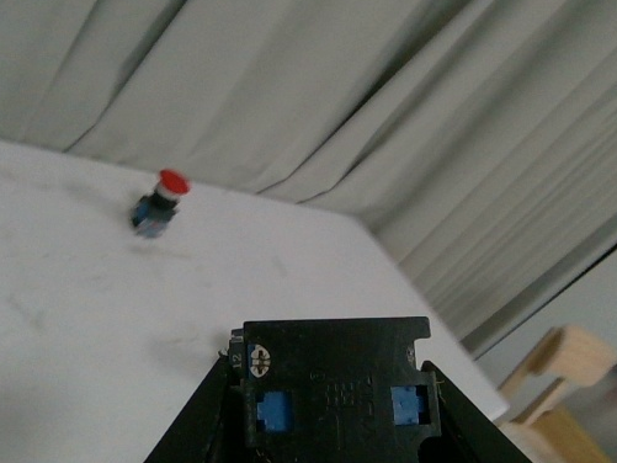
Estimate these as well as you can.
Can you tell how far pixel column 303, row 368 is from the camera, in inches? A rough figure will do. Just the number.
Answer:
3
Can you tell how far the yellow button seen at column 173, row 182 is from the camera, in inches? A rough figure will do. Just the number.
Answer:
21
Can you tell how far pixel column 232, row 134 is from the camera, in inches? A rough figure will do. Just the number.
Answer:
27
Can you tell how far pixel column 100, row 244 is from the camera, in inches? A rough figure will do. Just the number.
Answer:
20
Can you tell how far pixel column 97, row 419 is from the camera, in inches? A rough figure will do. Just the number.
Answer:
14
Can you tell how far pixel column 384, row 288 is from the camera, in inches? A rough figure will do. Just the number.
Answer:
36
